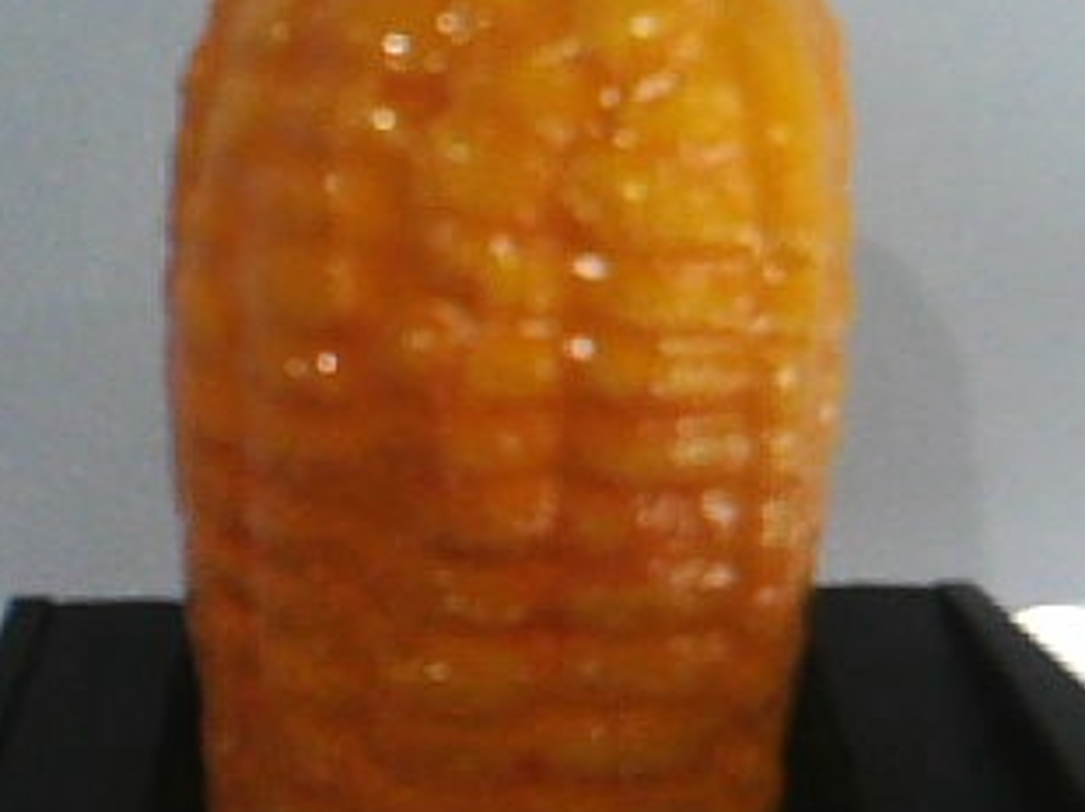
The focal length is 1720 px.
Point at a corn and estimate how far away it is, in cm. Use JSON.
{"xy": [516, 225], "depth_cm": 8.7}
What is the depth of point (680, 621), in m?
0.092
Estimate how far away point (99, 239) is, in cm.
16.0
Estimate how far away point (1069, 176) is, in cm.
15.4
